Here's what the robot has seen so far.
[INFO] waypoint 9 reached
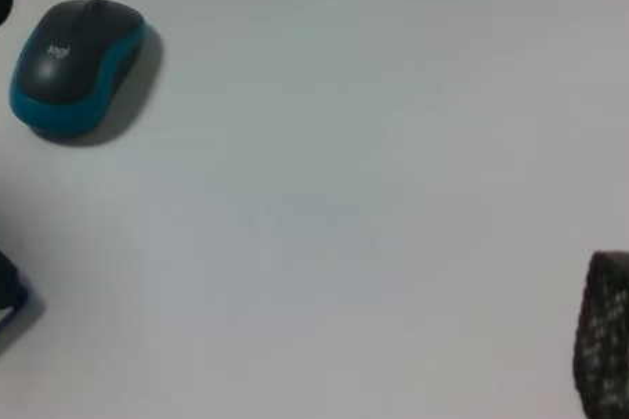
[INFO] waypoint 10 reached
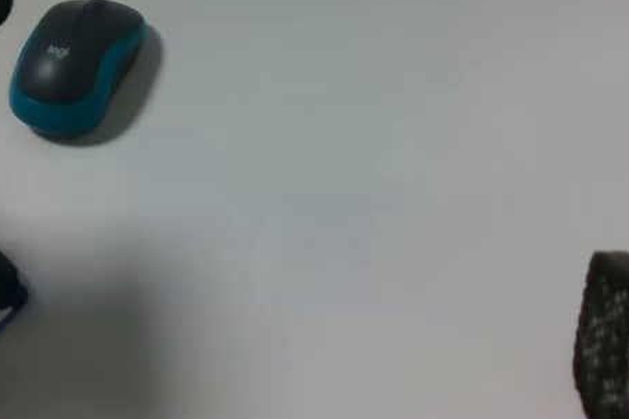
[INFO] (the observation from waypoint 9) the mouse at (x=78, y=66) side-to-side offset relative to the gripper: Left: 79 mm
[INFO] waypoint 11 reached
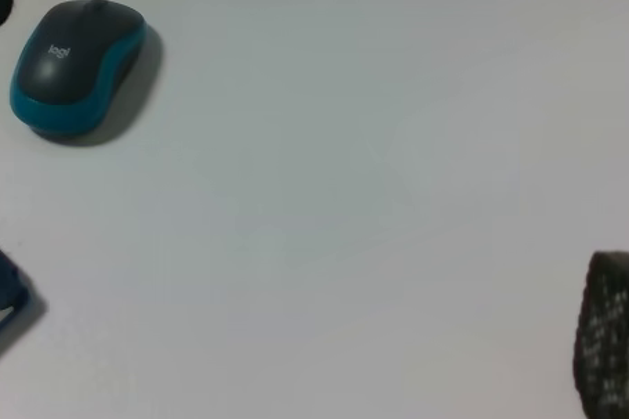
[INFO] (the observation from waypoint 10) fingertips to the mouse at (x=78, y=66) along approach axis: 308 mm
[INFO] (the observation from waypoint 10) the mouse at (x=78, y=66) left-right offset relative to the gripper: Left: 79 mm
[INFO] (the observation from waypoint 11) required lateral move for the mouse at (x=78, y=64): Left
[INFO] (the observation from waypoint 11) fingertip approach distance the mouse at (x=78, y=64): 309 mm
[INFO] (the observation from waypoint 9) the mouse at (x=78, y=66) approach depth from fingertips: 308 mm
